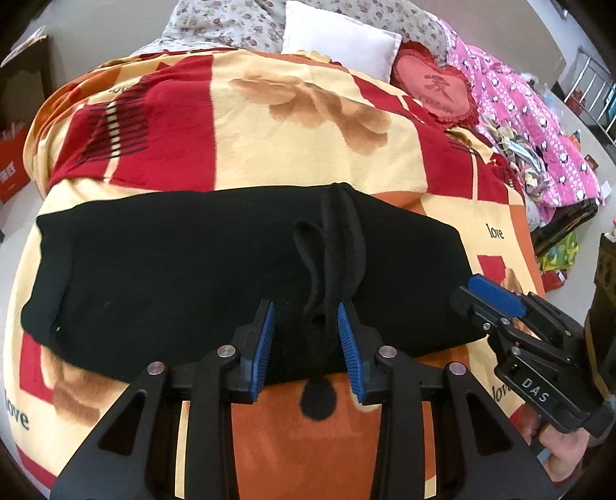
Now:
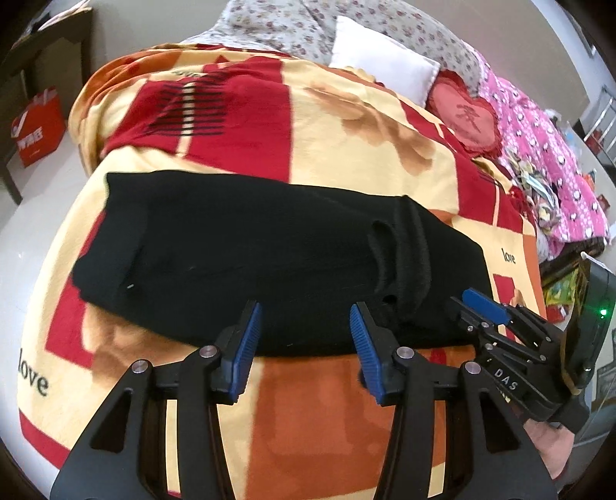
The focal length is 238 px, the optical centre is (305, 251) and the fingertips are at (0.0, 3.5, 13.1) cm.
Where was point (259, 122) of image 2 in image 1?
[180, 128]
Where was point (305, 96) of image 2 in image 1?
[227, 89]
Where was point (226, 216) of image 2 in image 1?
[137, 243]
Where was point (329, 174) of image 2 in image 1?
[259, 171]
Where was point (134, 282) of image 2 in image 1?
[61, 325]
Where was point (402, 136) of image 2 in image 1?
[346, 112]
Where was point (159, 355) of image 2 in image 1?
[99, 389]
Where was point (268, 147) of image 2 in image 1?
[192, 154]
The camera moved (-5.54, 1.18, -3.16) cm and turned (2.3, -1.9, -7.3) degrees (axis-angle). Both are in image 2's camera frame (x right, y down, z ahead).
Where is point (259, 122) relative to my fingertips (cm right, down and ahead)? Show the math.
Same point in image 1: (180, 128)
Lens distortion: too large to triangulate
Depth ~ 24.3 cm
Right of the camera ~ -5.3 cm
Down from the camera ~ -15.1 cm
Offset = (right, down, depth) - fingertips = (-5.3, -15.1, 24.3) - (0.0, 3.5, 13.1) = (-5.3, -18.6, 11.2) cm
Between the fingers? no
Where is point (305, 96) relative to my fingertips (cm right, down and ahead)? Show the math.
Same point in image 1: (227, 89)
Lens distortion: too large to triangulate
Depth ~ 24.2 cm
Right of the camera ~ 0.0 cm
Down from the camera ~ -18.7 cm
Offset = (right, down, depth) - fingertips = (0.0, -18.7, 24.2) - (0.0, 3.5, 13.1) = (0.0, -22.2, 11.1) cm
Between the fingers? no
